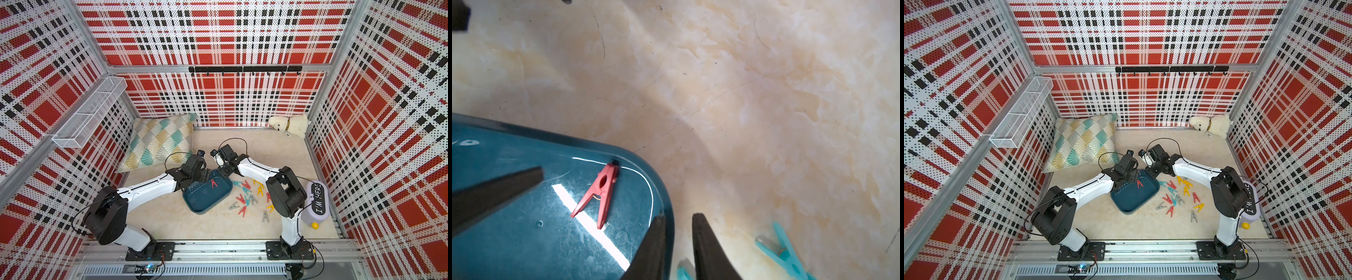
tool-frame move to the storage box at (513,230) - 0.155 m to the left; 0.046 m down; 0.030 m forward.
